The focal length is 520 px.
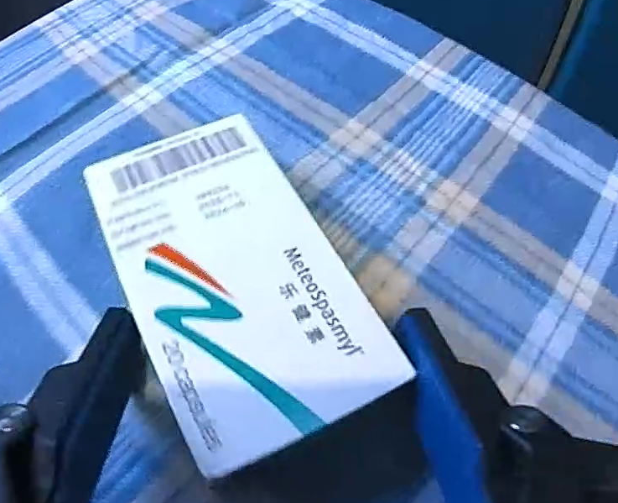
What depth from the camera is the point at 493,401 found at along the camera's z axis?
0.291 ft

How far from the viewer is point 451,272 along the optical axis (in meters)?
0.138

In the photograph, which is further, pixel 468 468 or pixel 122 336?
pixel 122 336

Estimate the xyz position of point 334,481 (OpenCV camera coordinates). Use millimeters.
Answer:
(6, 52, 109)

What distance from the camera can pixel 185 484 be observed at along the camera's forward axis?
10.6cm

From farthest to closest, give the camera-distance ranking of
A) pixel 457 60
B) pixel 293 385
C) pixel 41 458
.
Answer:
pixel 457 60 > pixel 293 385 > pixel 41 458

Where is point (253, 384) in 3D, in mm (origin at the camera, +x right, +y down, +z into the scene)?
(-11, 27, 103)

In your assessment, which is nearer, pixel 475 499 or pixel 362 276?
pixel 475 499

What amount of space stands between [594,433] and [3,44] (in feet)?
0.852

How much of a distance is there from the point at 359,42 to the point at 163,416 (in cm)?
15.3

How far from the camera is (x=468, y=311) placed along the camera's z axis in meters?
0.132

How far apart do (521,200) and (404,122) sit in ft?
0.155

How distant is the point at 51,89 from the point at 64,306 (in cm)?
9.2

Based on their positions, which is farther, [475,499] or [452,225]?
[452,225]

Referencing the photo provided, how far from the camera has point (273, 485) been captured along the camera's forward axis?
107 millimetres

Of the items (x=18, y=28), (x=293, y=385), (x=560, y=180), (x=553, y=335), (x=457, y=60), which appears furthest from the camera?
(x=18, y=28)

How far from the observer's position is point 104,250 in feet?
0.443

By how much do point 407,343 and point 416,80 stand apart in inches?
4.21

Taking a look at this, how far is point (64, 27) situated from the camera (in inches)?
7.46

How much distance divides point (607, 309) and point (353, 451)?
0.085 meters

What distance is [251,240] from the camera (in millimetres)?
122

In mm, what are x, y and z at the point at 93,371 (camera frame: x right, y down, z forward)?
(-41, 24, 91)

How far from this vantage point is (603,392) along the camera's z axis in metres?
0.120
